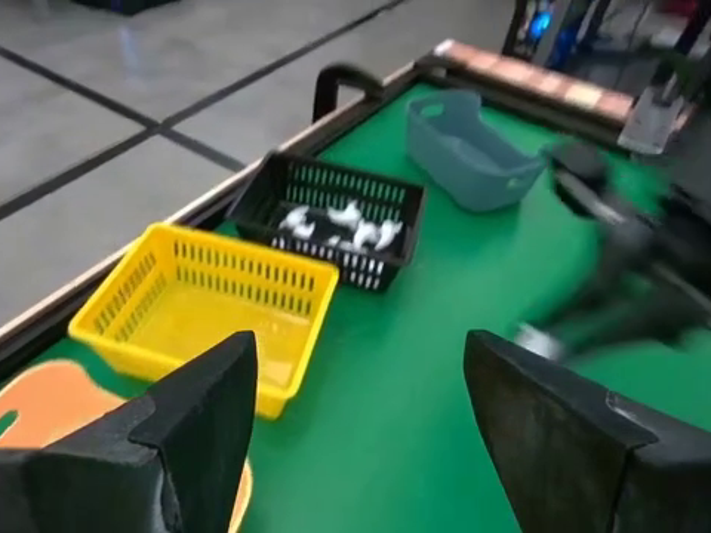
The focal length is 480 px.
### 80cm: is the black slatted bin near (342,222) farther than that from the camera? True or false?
false

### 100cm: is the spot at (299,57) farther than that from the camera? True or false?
true

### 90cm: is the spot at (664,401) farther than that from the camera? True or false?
false

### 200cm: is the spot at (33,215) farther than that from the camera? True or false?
false

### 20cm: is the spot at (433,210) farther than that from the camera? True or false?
true

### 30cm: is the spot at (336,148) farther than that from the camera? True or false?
true

